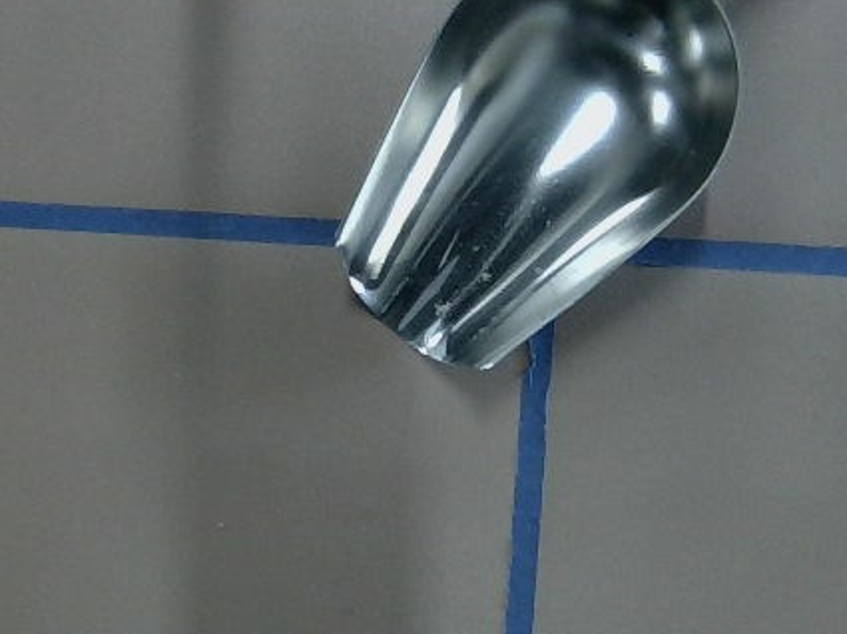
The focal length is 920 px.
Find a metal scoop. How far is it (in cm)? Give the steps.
Location: (566, 114)
Opposite edges: (452, 17), (718, 157)
Size in pixels = √((718 − 452)² + (157 − 17)²) = 301 px
Actual size ≈ 9.5 cm
Distance from the camera = focal length × actual size ÷ size in pixels = 920 × 9.5 ÷ 301 = 29.0 cm
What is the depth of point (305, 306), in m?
0.342
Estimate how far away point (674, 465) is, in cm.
32.6
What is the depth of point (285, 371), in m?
0.343
